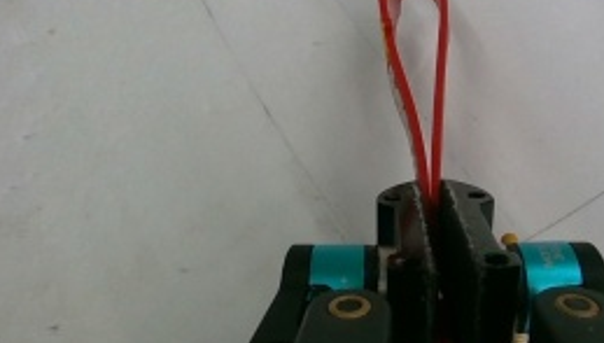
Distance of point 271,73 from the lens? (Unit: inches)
About 6.1 inches.
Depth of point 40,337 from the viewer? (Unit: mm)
About 144 millimeters.
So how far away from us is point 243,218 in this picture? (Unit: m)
About 0.142 meters.
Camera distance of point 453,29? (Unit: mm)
About 147 millimeters.
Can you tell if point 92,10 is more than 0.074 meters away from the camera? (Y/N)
Y.
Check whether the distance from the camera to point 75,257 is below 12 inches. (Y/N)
Y.
